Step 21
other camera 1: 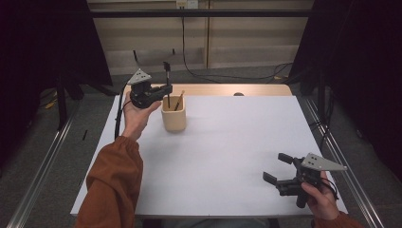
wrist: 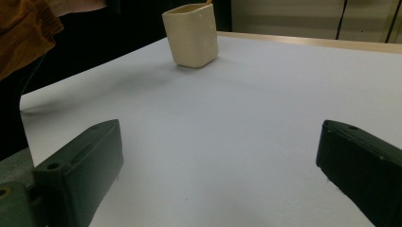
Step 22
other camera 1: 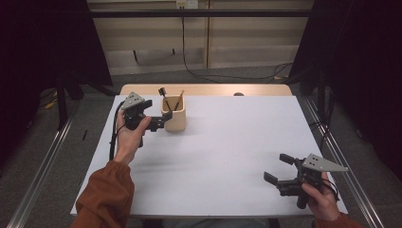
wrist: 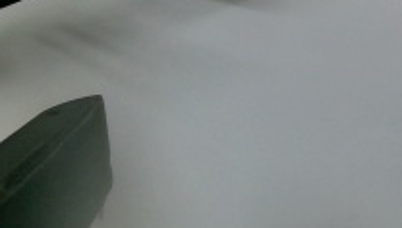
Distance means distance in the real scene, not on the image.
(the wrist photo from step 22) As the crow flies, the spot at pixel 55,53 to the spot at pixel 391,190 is 33.9 centimeters.
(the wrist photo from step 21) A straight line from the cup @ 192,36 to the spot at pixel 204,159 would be 25.1 centimeters long.
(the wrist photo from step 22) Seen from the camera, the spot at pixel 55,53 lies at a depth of 42.6 centimeters.
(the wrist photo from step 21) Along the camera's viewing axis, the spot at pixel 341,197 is 16.5 centimeters out.
